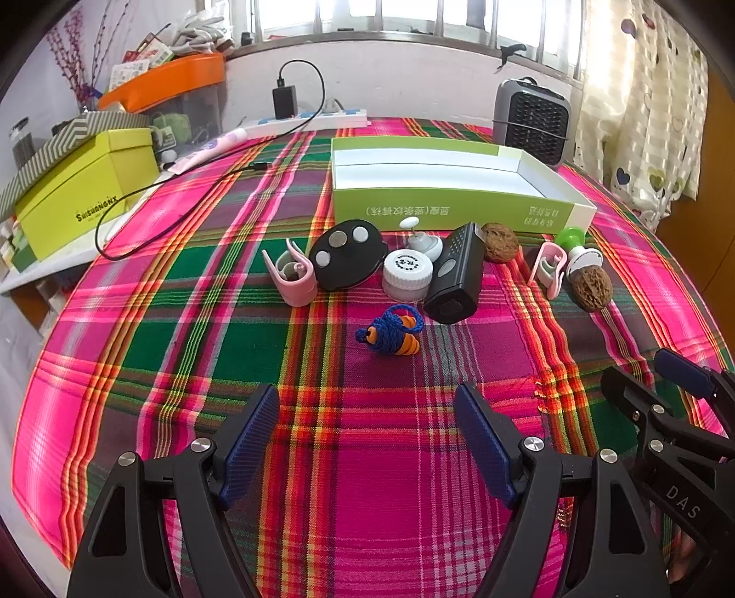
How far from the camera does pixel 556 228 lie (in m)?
0.204

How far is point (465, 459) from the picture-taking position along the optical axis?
10.0 centimetres

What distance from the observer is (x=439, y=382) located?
0.124 meters

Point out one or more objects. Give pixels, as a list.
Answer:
- cable [183, 218]

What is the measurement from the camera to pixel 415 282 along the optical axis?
14.4cm

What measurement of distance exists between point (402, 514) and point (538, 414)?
77 millimetres

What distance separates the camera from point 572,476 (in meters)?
0.054

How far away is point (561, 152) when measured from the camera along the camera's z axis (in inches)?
11.32

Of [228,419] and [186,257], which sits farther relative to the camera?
[186,257]

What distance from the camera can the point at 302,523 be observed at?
0.275ft

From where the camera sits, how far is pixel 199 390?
0.120m

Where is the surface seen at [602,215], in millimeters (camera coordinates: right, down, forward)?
(305, -126, 257)

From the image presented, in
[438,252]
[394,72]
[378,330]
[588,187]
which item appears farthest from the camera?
[394,72]

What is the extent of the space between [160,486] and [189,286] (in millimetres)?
148

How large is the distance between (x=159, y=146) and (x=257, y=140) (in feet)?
0.784

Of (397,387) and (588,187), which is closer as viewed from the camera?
(397,387)

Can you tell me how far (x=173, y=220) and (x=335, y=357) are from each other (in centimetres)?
24.0

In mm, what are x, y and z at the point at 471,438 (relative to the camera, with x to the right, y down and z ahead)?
(38, 46, 91)
